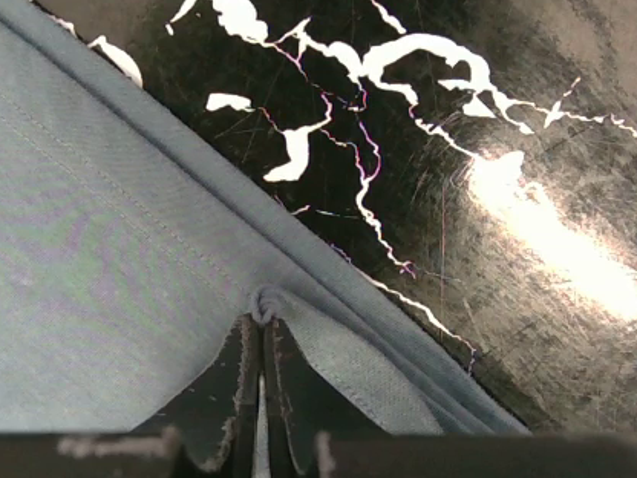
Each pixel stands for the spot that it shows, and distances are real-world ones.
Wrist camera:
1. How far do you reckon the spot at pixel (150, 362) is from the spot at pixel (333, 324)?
About 0.058 meters apart.
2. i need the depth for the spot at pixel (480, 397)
Around 0.162 meters.
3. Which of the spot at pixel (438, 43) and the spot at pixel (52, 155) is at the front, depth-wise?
The spot at pixel (438, 43) is closest.
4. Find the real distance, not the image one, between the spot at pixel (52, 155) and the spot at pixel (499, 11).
roughly 0.116 meters
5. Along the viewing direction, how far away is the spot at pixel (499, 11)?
About 0.132 meters from the camera.
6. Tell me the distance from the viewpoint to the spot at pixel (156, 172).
Approximately 0.154 meters.
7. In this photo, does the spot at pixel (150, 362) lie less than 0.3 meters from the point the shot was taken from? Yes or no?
yes
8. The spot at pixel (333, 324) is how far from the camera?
0.158 meters from the camera.
